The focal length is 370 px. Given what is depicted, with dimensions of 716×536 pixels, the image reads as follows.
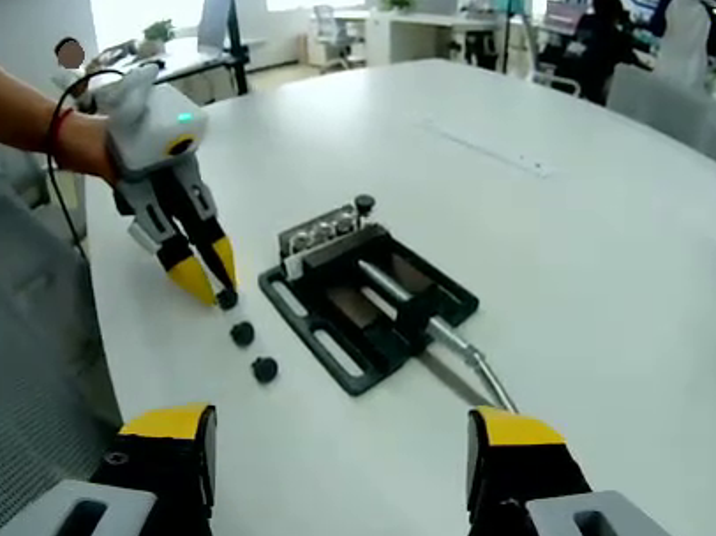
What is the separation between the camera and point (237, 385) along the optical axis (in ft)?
0.850

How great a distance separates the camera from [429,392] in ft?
0.832

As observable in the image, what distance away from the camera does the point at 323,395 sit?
0.254m

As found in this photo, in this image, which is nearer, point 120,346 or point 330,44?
point 120,346

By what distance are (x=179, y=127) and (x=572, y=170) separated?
20.90 inches

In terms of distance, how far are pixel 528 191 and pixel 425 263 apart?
213 mm

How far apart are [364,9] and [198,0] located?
211.0 centimetres

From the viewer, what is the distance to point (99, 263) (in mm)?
362

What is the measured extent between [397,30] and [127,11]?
285.9 cm

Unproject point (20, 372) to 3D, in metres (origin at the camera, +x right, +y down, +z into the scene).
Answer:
(-0.259, 0.092, 0.196)

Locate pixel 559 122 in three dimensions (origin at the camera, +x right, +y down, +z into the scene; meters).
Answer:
(0.427, -0.289, 0.658)

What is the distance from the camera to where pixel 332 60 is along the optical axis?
3.779 meters

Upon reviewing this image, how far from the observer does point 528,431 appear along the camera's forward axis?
0.299ft

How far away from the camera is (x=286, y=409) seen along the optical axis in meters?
0.246

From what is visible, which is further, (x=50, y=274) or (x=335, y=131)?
(x=335, y=131)

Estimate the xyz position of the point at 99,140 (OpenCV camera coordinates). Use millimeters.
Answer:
(-220, -105, 251)

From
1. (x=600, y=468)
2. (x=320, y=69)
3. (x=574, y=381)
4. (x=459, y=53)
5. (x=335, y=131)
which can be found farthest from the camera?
(x=320, y=69)

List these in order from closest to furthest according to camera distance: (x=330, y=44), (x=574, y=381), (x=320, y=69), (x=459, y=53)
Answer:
(x=574, y=381)
(x=459, y=53)
(x=330, y=44)
(x=320, y=69)

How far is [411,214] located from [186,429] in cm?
36.1

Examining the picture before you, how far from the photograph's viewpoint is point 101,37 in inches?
106.97

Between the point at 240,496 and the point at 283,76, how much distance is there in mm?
4282

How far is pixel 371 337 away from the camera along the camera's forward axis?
263mm
